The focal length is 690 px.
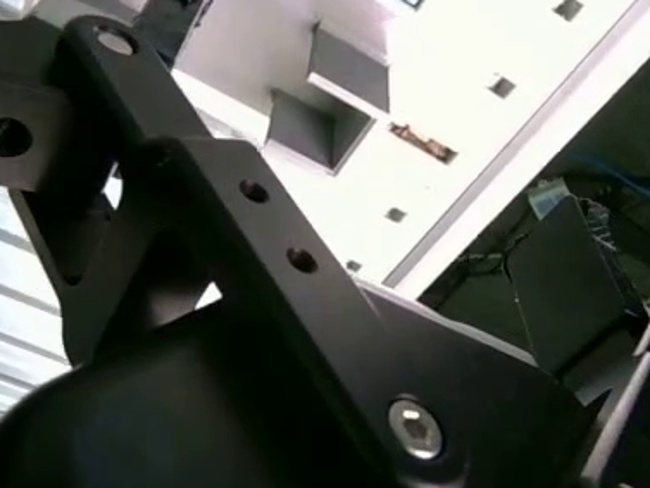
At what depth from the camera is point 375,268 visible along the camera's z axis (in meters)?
0.358

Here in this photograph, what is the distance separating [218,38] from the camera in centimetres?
27.6

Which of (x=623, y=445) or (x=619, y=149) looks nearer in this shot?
(x=623, y=445)

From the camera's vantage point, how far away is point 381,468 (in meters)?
0.065

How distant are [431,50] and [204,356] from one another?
232mm

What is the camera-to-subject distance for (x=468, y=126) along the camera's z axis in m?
0.302

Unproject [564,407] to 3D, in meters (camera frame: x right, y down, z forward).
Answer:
(0.035, 0.024, 0.098)

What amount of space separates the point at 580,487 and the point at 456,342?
27 mm

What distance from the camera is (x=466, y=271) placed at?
4.339 ft

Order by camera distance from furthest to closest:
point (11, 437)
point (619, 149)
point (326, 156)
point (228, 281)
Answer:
point (619, 149) → point (326, 156) → point (228, 281) → point (11, 437)

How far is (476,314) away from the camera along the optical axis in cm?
140.5

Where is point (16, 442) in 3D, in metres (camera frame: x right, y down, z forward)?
(-0.027, 0.017, 0.059)

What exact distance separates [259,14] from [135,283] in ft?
0.643

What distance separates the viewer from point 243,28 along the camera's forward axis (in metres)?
0.272

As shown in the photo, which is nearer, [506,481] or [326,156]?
[506,481]

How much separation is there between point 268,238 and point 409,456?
0.030 m

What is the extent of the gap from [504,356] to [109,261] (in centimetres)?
6.0

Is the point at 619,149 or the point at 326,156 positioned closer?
the point at 326,156

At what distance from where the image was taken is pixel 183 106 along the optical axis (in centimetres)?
10.2

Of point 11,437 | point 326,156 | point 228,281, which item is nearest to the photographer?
point 11,437

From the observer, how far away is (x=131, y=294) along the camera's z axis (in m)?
0.098

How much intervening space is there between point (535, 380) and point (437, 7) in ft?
0.670

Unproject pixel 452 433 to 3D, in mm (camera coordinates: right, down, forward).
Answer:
(14, 20, 72)
